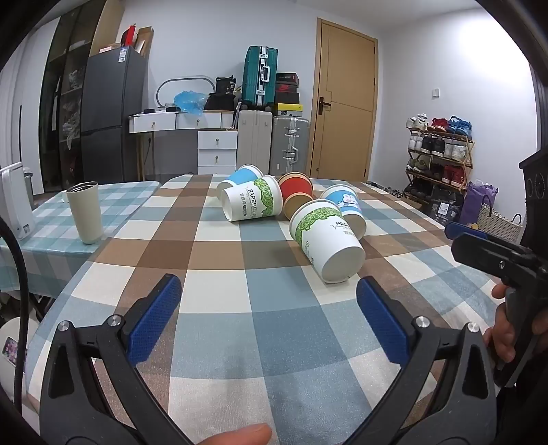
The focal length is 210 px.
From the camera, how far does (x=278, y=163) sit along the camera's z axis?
188.9cm

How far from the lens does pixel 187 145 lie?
2.014m

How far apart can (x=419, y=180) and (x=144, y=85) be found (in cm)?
305.3

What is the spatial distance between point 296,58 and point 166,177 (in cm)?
201.7

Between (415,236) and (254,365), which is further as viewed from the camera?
(415,236)

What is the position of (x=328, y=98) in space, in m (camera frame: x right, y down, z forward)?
(0.719, -1.435, 2.221)

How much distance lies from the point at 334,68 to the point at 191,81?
1.704 metres

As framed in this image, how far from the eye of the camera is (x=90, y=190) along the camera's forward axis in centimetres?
33.2

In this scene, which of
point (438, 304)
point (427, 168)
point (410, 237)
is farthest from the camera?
point (427, 168)

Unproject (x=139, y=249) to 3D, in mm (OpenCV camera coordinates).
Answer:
(-173, 44, 239)

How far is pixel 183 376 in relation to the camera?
10.5 cm

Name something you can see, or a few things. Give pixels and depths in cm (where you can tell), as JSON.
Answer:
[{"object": "beige steel tumbler", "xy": [85, 212]}, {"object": "wooden door", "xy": [346, 99], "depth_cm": 226.2}]

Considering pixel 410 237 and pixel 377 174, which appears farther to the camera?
pixel 377 174

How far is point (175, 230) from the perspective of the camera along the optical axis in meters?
0.299

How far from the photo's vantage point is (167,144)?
1.966 m

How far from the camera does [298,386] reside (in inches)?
4.27

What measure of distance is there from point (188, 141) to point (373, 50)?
2770 millimetres

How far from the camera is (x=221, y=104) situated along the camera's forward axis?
164.6cm
